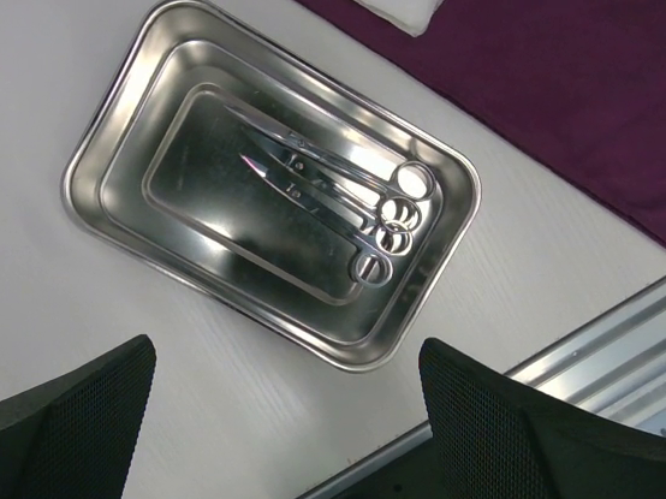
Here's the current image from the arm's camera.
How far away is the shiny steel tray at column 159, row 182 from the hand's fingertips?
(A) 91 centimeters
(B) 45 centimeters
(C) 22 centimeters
C
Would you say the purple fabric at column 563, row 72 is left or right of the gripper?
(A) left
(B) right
B
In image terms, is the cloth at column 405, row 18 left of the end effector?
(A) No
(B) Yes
A
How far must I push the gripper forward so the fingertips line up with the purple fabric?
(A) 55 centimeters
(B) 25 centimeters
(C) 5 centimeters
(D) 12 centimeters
B
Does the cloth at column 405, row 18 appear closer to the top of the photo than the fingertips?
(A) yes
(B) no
A
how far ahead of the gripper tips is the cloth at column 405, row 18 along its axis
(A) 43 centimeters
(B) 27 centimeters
B
